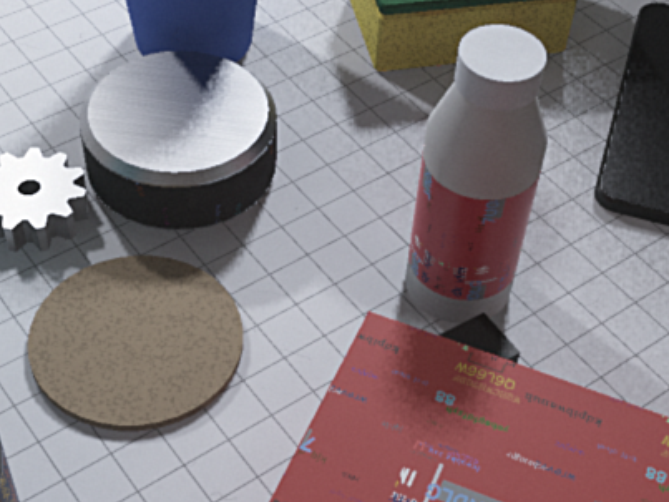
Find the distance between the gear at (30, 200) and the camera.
0.509 meters

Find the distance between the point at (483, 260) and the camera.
0.466 meters

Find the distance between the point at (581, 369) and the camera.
0.482 meters

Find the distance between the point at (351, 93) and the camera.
0.586 meters

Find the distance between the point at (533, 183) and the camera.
0.447 meters

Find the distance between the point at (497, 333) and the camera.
0.463 meters

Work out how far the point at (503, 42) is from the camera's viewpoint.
0.423 meters

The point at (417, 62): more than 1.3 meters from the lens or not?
no

